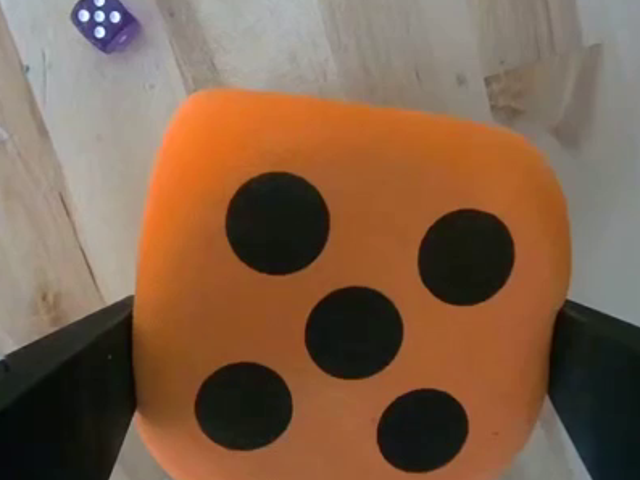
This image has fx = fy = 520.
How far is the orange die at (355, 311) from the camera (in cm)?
9.4
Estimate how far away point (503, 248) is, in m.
0.09
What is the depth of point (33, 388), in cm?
6.6
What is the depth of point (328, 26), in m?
0.15
